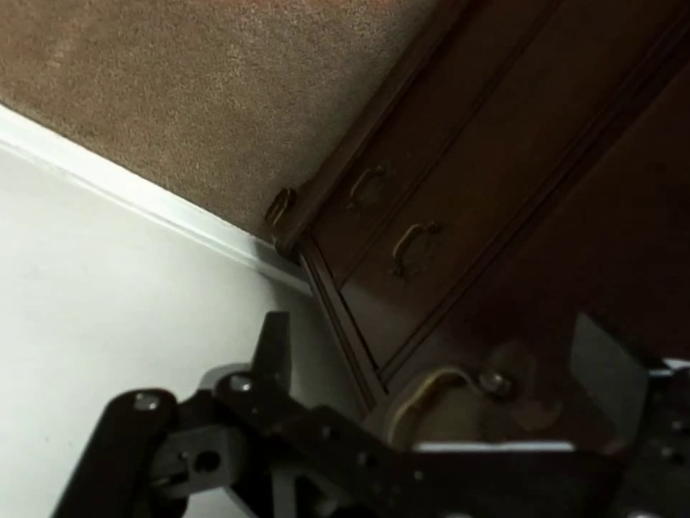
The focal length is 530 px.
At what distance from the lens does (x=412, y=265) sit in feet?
1.814

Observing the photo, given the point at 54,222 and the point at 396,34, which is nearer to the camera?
the point at 54,222

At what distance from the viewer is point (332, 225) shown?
29.14 inches

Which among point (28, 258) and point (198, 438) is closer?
point (198, 438)

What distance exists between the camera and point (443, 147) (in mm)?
608

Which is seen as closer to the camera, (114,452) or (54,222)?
(114,452)

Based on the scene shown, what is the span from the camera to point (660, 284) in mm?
337

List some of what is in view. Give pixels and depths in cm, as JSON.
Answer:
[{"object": "wall", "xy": [17, 302], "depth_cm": 46.5}, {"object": "curved brass handle", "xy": [426, 396], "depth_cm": 23.2}]

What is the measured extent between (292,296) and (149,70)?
394 mm

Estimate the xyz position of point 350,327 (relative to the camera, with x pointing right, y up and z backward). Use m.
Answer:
(0.006, -0.077, -0.589)

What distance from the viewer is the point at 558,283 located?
40.0 cm

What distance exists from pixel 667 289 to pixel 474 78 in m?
0.375

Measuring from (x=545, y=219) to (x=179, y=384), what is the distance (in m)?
0.371

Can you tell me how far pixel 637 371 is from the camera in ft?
0.424

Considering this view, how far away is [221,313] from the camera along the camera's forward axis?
0.674m

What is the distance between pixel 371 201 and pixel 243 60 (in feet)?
0.949

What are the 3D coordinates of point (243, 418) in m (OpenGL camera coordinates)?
(-0.020, -0.031, -0.103)

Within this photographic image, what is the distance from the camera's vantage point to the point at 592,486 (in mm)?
86
